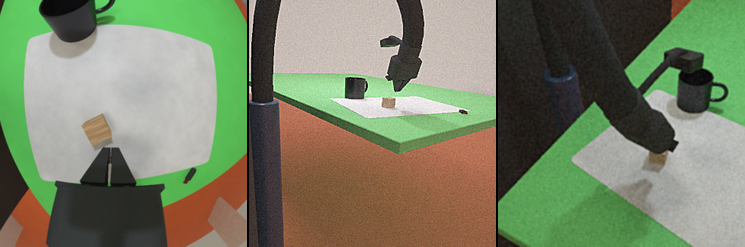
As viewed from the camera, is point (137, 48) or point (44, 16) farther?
point (137, 48)

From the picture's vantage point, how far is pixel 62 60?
16.8 cm

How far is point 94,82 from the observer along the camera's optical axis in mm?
185

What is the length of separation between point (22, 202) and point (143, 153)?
70.32 inches

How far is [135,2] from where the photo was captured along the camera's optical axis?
0.532 ft

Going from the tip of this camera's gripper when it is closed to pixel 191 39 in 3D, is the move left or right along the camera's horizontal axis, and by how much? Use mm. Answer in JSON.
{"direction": "right", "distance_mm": 171}

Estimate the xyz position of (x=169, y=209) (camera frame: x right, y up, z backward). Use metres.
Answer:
(0.623, -1.116, -1.209)

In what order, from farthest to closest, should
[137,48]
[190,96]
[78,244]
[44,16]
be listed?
[190,96], [137,48], [44,16], [78,244]

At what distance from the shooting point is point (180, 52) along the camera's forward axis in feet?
0.641

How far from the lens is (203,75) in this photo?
0.212 meters

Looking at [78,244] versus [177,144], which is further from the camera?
[177,144]

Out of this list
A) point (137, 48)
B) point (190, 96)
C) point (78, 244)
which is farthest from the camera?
point (190, 96)

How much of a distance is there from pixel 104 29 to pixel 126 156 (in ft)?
0.785

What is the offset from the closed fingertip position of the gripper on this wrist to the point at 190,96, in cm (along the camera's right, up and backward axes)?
(15.4, 8.7, -6.6)

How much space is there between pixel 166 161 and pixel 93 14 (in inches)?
11.77

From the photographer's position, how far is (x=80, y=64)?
17.5cm

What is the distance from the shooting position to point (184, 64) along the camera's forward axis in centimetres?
20.1

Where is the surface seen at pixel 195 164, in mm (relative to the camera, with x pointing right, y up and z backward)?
(180, -102, -251)

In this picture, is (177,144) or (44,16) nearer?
(44,16)

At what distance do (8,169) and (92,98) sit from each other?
0.568 meters

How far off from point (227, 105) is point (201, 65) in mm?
141

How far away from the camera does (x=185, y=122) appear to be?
0.224 meters

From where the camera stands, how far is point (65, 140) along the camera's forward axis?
0.195 m

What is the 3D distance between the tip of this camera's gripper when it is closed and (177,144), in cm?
15.2

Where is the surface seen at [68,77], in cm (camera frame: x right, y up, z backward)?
(-9.2, 7.8, -17.6)

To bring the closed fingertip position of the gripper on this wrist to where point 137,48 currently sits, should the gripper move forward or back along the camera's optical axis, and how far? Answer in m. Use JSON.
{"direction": "forward", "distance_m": 0.034}

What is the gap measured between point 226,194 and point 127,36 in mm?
2963
